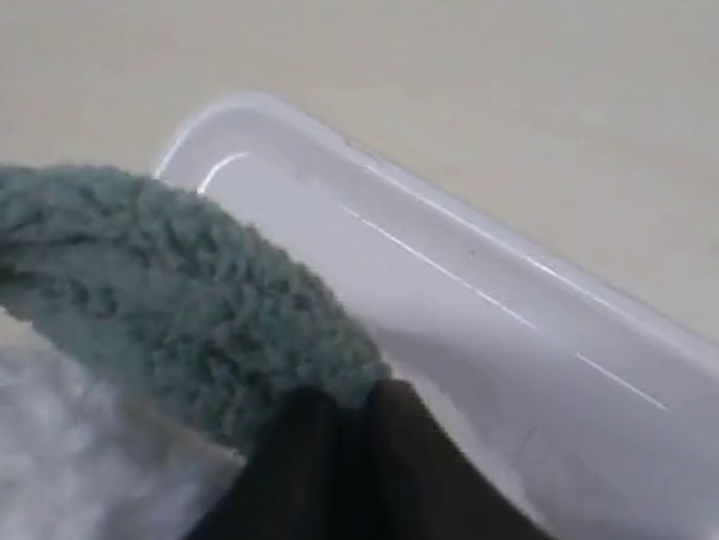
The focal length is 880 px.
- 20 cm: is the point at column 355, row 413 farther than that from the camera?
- no
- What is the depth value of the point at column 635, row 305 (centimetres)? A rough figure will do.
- 25 cm
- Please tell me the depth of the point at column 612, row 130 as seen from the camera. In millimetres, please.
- 265 mm
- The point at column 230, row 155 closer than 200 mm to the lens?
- no
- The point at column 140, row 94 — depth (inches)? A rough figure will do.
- 13 in
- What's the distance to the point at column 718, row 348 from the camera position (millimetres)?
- 239 mm
